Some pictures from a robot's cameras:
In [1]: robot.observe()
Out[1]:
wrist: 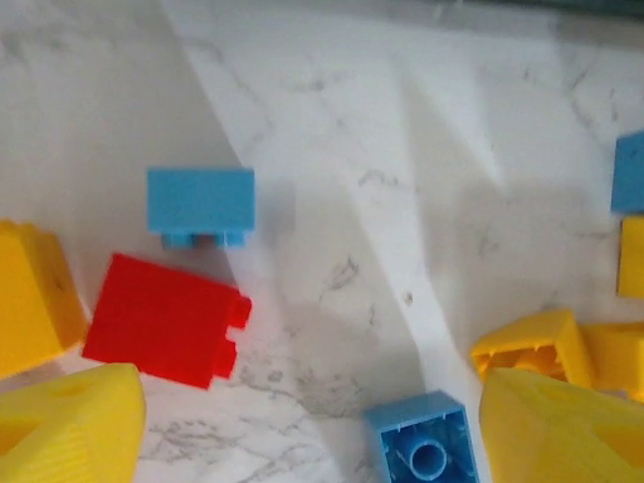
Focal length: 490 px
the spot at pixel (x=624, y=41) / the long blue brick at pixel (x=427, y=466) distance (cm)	19
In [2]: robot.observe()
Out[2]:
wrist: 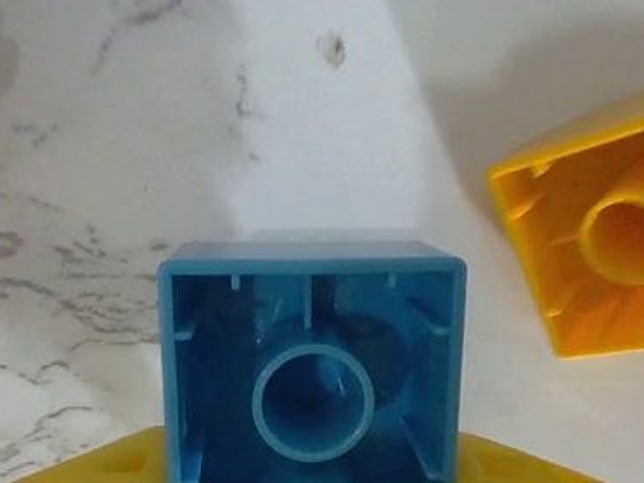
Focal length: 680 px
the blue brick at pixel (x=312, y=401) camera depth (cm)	8
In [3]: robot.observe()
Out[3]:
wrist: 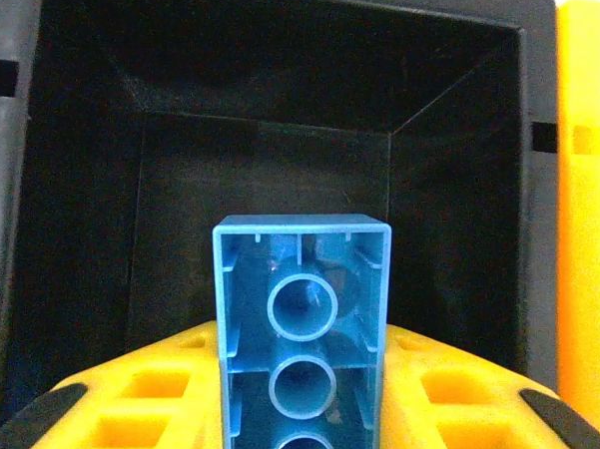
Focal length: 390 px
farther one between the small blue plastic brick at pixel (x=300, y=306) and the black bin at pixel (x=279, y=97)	black bin
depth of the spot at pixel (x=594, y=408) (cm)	8
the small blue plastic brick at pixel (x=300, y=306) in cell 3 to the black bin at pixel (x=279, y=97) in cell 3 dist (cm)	8
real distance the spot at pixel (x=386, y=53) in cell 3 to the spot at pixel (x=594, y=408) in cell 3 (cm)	10
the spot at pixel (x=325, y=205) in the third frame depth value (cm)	16
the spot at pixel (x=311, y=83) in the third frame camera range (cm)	12
